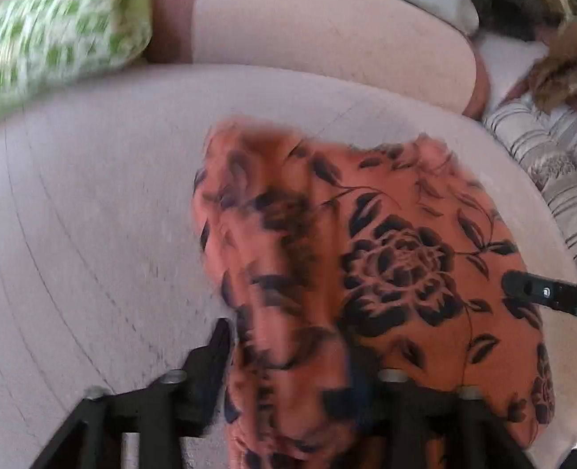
What's the z-distance of point 186,427 from the camera (mm)? No need to be exact. Spell it out.
Answer: Fifty-nine millimetres.
Could you estimate how far point 145,466 is from the camera (mm)? No need to be exact. Spell it out.
Answer: Thirty-eight millimetres.
What depth does the camera see point 219,307 at (mm)? No need to be exact. Spell it out.
Answer: One hundred thirty-five millimetres.
If I'm looking through this camera, how far away is point 251,390 (mm)? No need to be exact. Spell it out.
Answer: Eighty-one millimetres.
